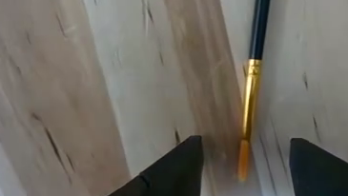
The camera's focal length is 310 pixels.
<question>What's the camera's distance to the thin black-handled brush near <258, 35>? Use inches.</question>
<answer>It's roughly 3.8 in from the lens.</answer>
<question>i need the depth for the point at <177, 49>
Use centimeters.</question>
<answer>It's 10.1 cm away.</answer>
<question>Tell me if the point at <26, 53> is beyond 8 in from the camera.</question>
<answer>no</answer>
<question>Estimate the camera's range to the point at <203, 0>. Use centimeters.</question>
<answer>About 9.8 cm from the camera.</answer>
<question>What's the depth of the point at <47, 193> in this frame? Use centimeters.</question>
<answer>Estimated at 10.8 cm.</answer>
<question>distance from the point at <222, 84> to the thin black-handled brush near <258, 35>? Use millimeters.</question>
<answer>I'd say 19 mm.</answer>
